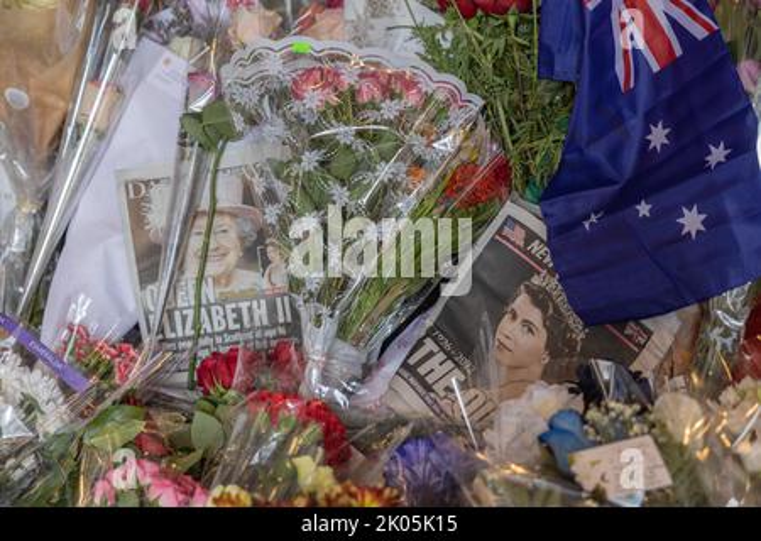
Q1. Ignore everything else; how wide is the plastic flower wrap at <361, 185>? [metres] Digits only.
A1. 0.28

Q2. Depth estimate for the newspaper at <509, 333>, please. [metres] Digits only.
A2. 1.87

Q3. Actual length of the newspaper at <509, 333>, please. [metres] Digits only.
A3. 0.36

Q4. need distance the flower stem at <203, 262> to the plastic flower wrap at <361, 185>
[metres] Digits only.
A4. 0.24

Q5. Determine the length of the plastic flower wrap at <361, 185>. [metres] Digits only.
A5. 0.41

